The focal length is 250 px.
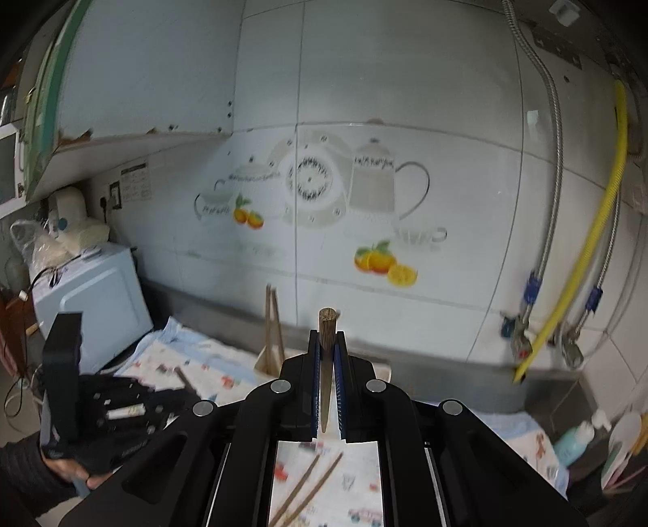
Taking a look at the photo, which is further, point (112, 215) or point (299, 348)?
point (112, 215)

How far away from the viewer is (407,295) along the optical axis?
1.231ft

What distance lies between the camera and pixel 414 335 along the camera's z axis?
39.9cm

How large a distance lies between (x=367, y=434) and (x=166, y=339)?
65.9 cm

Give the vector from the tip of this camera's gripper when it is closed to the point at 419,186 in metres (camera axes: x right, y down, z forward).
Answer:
(0.129, -0.157, 0.175)

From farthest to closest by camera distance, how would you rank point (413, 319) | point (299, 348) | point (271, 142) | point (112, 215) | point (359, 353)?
point (112, 215) → point (299, 348) → point (359, 353) → point (413, 319) → point (271, 142)

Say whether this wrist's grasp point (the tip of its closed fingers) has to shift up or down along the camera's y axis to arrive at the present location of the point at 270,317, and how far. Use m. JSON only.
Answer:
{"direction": "down", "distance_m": 0.028}

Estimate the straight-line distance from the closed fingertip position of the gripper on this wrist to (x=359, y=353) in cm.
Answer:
31.6

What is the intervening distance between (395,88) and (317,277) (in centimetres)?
32.1

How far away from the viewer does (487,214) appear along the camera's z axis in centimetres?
28.3

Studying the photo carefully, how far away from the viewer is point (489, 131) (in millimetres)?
235

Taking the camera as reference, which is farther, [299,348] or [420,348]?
[299,348]

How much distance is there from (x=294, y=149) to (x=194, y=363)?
1.617 ft

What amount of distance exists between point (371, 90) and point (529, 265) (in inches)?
13.47

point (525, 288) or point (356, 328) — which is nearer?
point (525, 288)

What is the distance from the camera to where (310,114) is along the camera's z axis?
1.014 feet

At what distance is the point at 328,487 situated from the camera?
0.28 m

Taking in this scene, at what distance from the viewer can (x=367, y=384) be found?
78mm

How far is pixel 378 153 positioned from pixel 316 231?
0.15m

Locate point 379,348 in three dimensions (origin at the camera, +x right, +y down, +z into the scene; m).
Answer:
(0.101, 0.129, 0.426)

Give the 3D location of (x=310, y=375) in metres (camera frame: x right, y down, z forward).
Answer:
(-0.005, 0.036, 0.086)

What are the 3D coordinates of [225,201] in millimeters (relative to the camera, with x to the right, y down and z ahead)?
(-179, -135, 418)

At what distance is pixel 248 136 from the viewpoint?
1.158 feet

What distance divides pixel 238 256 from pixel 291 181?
18.4 centimetres

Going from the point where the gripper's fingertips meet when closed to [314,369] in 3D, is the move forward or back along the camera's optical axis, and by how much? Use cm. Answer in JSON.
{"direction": "back", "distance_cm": 3.9}

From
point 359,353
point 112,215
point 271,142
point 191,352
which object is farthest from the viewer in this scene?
point 112,215

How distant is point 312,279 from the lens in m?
0.42
